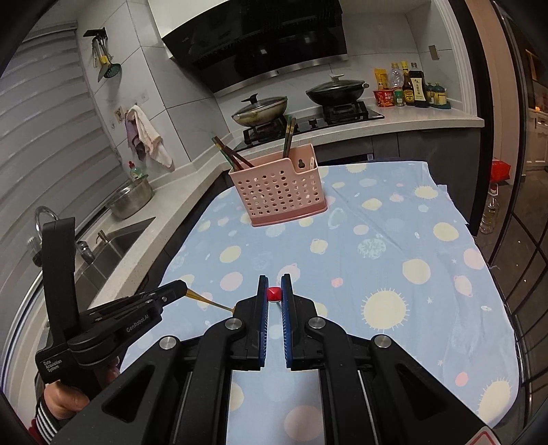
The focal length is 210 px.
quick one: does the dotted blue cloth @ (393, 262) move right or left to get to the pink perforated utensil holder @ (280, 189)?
left
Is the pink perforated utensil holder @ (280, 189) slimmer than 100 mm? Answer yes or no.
no
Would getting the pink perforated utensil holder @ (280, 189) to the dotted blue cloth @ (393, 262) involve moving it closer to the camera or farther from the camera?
closer
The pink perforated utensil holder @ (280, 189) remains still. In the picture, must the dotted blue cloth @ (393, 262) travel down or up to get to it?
up
